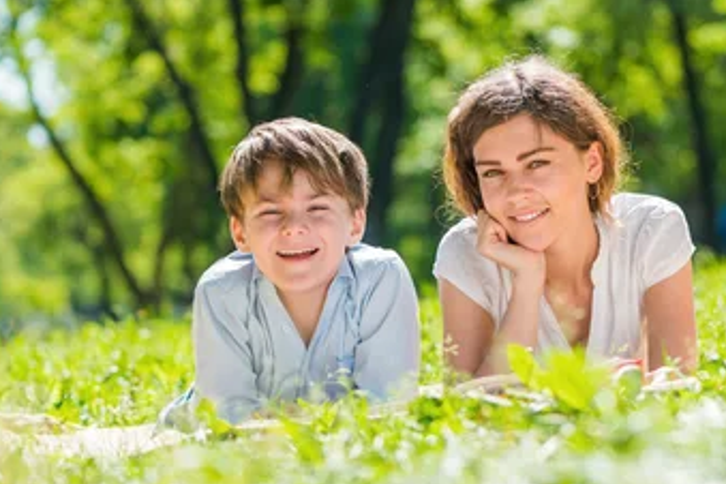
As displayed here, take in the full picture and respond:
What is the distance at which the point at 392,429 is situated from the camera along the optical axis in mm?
3313

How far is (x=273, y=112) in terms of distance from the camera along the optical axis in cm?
1841

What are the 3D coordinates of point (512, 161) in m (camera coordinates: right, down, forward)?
(0.52, -0.28, 4.88)

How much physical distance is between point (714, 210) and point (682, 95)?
6.29 metres

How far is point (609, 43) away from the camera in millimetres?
23071

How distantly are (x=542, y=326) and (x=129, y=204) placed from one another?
1586 inches

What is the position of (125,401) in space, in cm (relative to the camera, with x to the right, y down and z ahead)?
(-97, 65, 584)

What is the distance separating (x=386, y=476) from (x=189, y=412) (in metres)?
1.25

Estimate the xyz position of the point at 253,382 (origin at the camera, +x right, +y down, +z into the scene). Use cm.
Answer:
(-38, 49, 492)

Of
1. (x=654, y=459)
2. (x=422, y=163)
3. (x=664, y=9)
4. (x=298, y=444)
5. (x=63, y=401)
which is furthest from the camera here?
(x=422, y=163)

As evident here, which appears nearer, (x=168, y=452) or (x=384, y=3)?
(x=168, y=452)

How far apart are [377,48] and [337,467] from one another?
13.2 m

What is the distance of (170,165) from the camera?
2690cm

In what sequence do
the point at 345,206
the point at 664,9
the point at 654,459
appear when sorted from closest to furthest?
the point at 654,459, the point at 345,206, the point at 664,9

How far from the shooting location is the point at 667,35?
23.9m

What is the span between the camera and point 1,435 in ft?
12.6

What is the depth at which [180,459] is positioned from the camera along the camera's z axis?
2.93 m

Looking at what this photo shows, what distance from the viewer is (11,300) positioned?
58.2 metres

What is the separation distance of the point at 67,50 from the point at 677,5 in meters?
10.6

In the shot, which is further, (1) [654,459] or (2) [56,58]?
(2) [56,58]

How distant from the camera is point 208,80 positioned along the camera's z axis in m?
26.9

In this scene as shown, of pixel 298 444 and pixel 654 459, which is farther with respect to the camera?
pixel 298 444

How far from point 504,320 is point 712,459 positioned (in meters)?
2.68
